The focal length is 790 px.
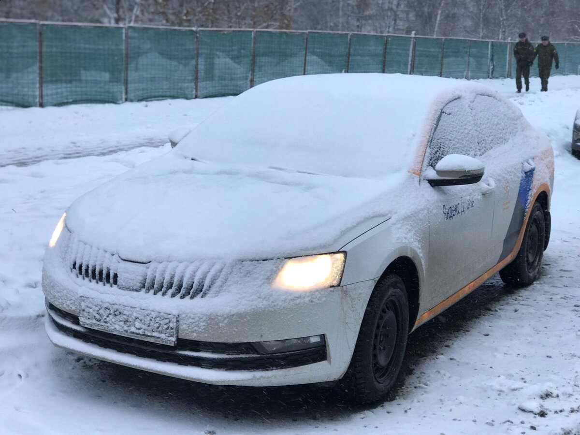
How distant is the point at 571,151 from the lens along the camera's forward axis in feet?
43.8

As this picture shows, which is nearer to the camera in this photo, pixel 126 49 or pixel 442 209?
pixel 442 209

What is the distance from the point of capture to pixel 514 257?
19.1 feet

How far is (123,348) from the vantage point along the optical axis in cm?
356

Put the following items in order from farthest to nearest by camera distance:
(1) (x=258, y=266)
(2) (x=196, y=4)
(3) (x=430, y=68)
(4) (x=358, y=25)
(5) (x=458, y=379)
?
(4) (x=358, y=25) → (2) (x=196, y=4) → (3) (x=430, y=68) → (5) (x=458, y=379) → (1) (x=258, y=266)

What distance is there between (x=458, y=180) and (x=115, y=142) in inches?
356

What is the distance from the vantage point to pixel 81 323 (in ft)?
11.9

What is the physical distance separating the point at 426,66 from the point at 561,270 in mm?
22302

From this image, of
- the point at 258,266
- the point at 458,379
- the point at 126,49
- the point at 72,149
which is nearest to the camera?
the point at 258,266

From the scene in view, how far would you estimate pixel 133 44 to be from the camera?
1823cm

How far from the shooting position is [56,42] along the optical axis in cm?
1667

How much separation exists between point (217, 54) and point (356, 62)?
5.93 meters

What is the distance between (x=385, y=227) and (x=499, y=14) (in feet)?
204

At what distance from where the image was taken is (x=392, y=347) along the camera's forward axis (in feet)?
13.1

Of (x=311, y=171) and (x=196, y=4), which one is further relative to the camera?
(x=196, y=4)

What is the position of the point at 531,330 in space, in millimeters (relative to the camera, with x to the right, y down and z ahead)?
(1570, 734, 5137)

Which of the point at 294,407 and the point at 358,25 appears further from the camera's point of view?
the point at 358,25

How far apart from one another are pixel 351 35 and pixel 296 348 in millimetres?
21883

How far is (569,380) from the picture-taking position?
4258 mm

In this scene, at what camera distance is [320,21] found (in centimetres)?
6606

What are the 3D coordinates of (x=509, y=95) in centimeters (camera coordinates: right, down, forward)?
(663, -367, 2384)

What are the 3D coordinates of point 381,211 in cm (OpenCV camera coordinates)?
(45, -3, 393)

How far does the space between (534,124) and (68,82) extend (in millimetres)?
9627
